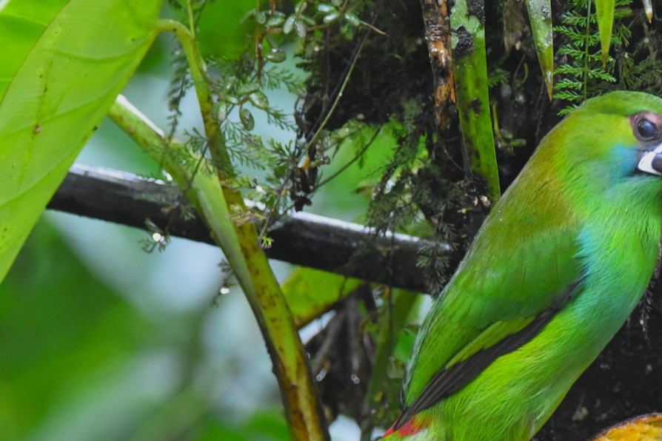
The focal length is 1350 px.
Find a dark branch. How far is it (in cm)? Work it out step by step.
Position in the image: (287, 233)
Endpoints: (59, 186), (450, 254)
Size in pixels = √((450 - 59)² + (254 - 186)²) = 397 px
Actual size ≈ 21.1 cm
Distance from the camera = focal length · actual size / size in pixels = 1350 · 21.1 / 397 = 71.8 cm
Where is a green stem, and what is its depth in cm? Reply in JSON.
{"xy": [252, 276], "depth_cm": 68.1}
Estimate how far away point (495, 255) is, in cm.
61.4
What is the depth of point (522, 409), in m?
0.591
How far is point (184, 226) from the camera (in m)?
0.724
